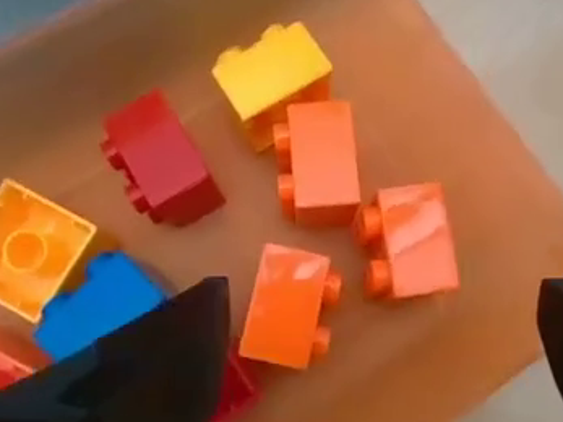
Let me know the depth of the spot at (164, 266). 179 millimeters
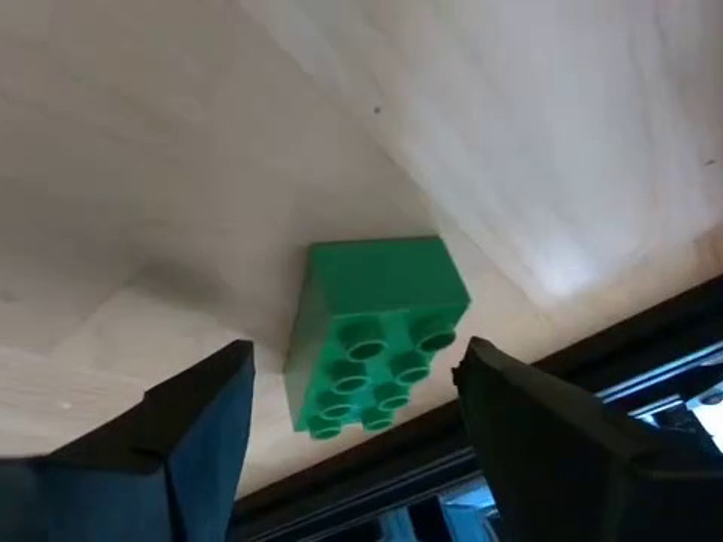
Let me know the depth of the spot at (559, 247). 131 millimeters
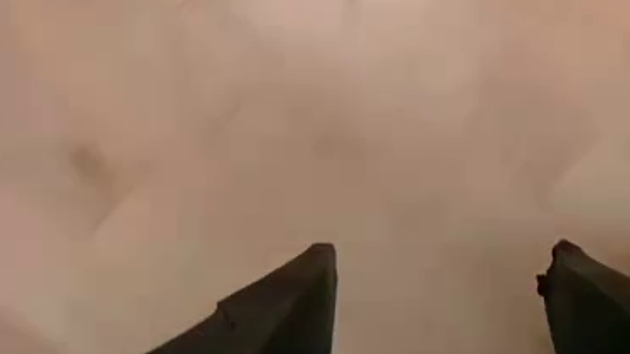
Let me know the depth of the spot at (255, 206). 240 millimeters
